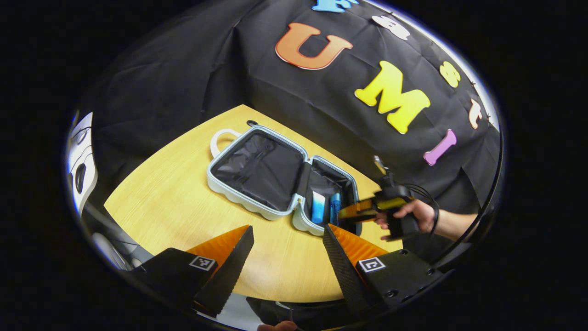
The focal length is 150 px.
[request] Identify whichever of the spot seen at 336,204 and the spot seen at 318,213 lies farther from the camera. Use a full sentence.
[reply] Out of the spot seen at 336,204 and the spot seen at 318,213, the one further from the camera is the spot seen at 336,204.
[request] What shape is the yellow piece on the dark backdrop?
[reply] It is shaped like the letter M.
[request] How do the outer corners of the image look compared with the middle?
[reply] Dark, almost black
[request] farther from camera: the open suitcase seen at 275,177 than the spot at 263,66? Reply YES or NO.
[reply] NO
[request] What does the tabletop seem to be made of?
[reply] It seems to be made of light wood or a wood-look material.
